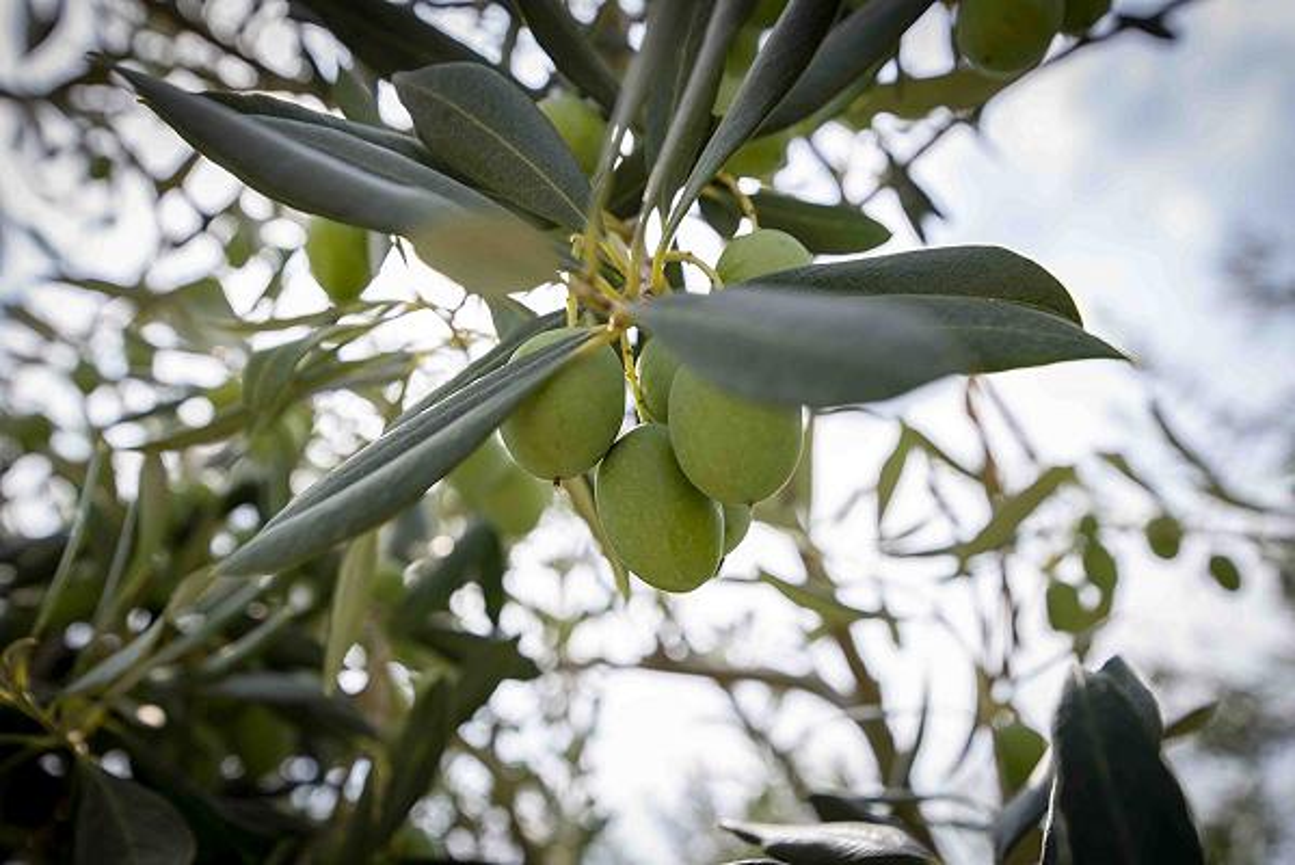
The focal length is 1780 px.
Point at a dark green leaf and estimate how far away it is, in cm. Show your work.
Location: (857, 340)
Edges: (641, 318), (1116, 353)
Apparent size = sqrt((1116 - 641)^2 + (353 - 318)^2) = 476 px
Physical size: about 5.4 cm
Depth = focal length * physical size / apparent size = 1780 * 5.4 / 476 = 20.2 cm
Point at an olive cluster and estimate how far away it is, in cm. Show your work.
Location: (669, 440)
Edges: (608, 539), (785, 236)
Apparent size = sqrt((785 - 608)^2 + (539 - 236)^2) = 351 px
Physical size: about 5.2 cm
Depth = focal length * physical size / apparent size = 1780 * 5.2 / 351 = 26.4 cm
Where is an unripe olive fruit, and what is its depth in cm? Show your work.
Location: (658, 513)
Edges: (621, 440), (695, 587)
Apparent size = sqrt((695 - 621)^2 + (587 - 440)^2) = 165 px
Physical size: about 2.5 cm
Depth = focal length * physical size / apparent size = 1780 * 2.5 / 165 = 27.0 cm
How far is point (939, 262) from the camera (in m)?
0.258
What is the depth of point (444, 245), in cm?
22.7
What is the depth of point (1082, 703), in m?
0.250
